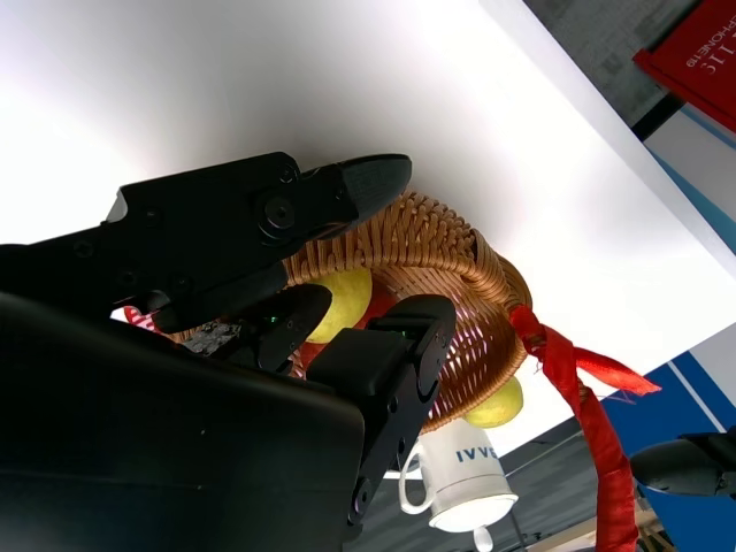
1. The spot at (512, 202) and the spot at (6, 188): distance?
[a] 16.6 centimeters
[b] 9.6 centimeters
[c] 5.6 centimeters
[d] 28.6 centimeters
[d] 28.6 centimeters
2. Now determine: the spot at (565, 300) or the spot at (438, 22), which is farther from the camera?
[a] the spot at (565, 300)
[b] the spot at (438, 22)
[a] the spot at (565, 300)
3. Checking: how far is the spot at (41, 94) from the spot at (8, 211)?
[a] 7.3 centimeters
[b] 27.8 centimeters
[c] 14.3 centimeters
[a] 7.3 centimeters
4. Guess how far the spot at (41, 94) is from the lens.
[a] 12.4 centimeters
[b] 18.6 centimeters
[b] 18.6 centimeters
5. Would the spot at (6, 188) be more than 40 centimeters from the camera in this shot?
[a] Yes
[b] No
[b] No
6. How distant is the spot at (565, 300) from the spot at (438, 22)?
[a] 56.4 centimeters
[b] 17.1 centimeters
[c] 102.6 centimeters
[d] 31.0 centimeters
[d] 31.0 centimeters
